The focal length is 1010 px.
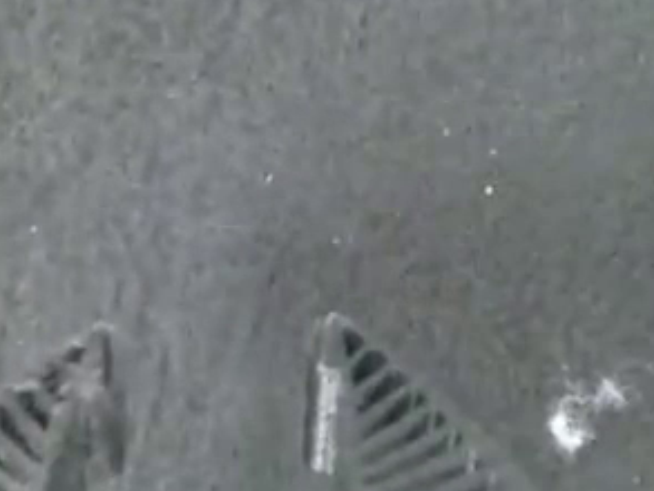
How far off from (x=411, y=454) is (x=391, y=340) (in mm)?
44

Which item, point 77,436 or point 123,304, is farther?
point 123,304

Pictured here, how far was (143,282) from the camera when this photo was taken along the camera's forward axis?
0.480 ft

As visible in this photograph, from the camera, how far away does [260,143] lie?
0.146 m

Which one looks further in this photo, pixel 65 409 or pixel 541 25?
pixel 541 25

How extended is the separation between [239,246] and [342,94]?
0.087ft

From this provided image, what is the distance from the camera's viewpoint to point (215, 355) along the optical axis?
14.8 centimetres

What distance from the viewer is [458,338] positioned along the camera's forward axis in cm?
14.9

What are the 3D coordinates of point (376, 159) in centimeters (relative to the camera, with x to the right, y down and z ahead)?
(0.7, -1.2, 14.7)

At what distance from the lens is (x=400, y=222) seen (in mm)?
148

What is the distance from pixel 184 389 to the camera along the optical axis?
0.148m

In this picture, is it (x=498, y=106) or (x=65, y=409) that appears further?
(x=498, y=106)

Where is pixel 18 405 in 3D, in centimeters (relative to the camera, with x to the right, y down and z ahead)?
(-3.4, 1.8, 10.8)

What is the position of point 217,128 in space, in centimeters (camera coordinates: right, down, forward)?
(-1.6, -1.7, 14.5)

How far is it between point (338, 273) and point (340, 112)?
0.023 m

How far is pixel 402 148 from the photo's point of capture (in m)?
0.147

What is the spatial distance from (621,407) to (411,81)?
5.5 cm

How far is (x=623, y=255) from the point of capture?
0.150 m

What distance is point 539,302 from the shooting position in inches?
5.90

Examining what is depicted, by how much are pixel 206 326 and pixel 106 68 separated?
0.133 feet

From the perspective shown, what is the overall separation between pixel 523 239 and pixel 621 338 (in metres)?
0.020
